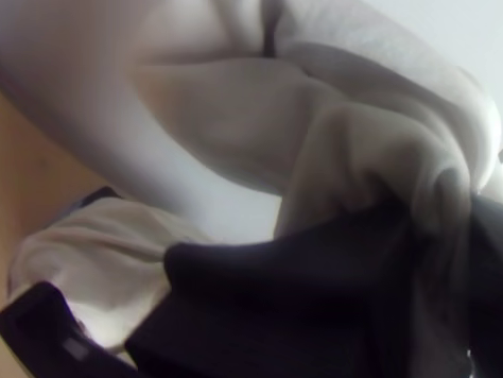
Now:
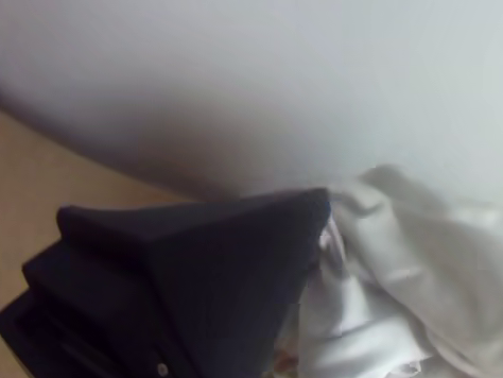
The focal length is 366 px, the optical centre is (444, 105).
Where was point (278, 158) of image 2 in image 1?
[137, 129]
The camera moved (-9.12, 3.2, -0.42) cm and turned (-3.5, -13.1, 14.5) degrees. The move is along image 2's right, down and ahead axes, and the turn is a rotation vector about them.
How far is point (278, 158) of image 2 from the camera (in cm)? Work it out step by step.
Match in image 1: (137, 129)
Lens distortion: too large to triangulate
Depth ~ 50.6 cm
